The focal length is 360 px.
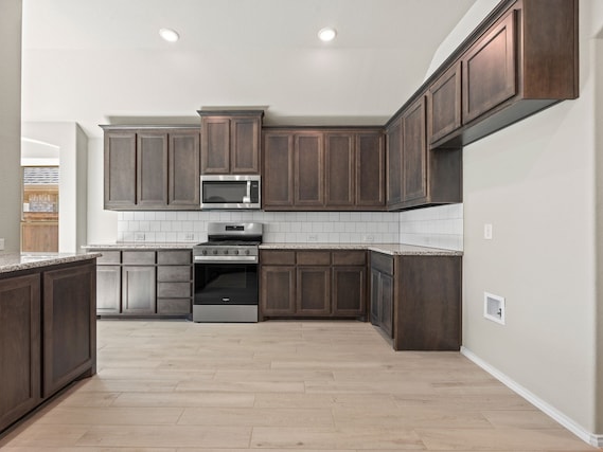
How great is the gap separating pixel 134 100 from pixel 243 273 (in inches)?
100

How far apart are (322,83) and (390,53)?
0.80 m

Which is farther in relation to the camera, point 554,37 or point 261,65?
point 261,65

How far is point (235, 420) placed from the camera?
205 cm

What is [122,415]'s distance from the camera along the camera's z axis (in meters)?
2.07

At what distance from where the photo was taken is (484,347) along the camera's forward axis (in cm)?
290

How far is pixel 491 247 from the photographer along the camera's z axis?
2.81 metres

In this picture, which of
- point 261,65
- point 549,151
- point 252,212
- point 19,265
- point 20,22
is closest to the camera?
point 19,265

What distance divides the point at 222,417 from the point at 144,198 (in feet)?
10.6

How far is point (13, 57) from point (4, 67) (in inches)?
5.0

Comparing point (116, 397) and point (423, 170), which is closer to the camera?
point (116, 397)

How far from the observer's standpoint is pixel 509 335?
8.52 ft

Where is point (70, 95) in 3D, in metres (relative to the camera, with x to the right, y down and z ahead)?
(-2.84, -1.60, 4.25)

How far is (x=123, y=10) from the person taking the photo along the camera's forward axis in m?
3.14

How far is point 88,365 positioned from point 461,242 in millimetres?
3195

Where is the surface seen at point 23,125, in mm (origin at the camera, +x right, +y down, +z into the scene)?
(-3724, -1349, 4611)

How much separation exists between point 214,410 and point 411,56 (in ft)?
12.7

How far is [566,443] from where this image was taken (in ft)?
6.31

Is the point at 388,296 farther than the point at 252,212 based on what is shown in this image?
No

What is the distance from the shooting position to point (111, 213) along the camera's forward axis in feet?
15.9

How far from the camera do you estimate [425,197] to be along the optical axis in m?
3.28

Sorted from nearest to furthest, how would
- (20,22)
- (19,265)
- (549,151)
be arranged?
(19,265), (549,151), (20,22)

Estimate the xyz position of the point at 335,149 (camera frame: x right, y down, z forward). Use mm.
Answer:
(427, -977, 4569)
